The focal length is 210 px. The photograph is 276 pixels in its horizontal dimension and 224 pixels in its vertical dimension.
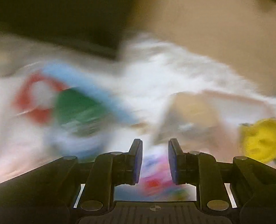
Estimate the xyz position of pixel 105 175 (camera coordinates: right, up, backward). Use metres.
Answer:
(-0.013, -0.026, -0.084)

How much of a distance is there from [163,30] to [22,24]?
0.307 meters

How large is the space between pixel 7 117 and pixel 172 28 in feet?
1.266

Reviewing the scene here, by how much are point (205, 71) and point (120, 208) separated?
437 millimetres

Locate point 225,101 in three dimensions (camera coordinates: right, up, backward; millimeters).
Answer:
(189, 21, -438)

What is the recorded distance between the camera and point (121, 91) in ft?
1.378

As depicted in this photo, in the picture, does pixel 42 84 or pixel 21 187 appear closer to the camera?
pixel 21 187

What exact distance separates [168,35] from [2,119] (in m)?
0.387

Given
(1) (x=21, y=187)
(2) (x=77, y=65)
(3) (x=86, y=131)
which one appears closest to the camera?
(1) (x=21, y=187)

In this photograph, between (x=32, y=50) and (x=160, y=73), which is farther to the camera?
(x=160, y=73)

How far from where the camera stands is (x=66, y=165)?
87 mm

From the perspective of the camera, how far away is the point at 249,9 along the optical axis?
0.408m

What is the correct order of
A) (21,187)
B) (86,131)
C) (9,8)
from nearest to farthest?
(21,187) < (86,131) < (9,8)

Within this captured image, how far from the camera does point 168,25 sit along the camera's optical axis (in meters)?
0.455

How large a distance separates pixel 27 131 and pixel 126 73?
0.736 ft

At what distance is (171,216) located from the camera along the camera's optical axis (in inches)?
2.31

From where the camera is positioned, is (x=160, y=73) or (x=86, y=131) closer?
(x=86, y=131)

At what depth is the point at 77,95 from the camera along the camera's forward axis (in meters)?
0.256

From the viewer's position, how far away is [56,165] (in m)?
0.086

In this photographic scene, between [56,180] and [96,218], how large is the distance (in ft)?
0.083

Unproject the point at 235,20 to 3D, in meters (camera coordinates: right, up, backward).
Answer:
(0.227, 0.212, -0.432)

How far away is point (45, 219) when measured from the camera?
54 mm

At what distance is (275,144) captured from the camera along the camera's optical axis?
0.373 metres
